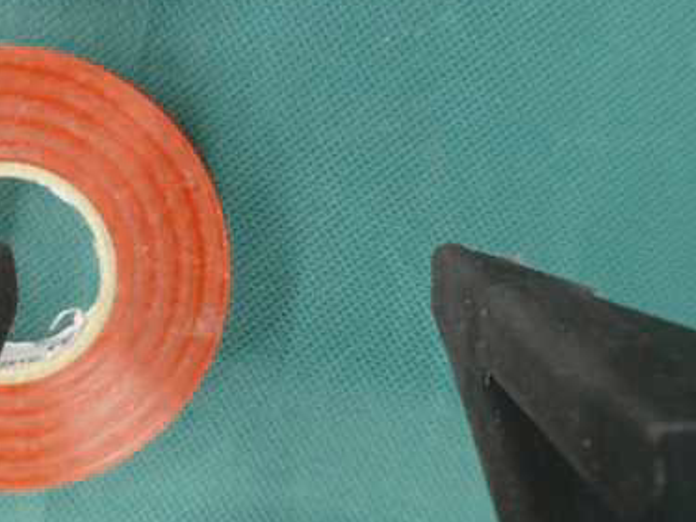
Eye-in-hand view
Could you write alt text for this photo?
A close-up of an orange-red roll of tape on a teal textured surface, with a dark gripper part at the lower right.
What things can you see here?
Orange-red tape roll, teal surface, dark gripper parts
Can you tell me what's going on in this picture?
A roll of tape lies flat on a woven-looking teal surface, cut off by the left edge of the view. A dark, angular gripper part reaches in from the lower right, and a bit of another dark shape shows at the far left.
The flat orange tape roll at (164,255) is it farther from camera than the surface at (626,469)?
yes
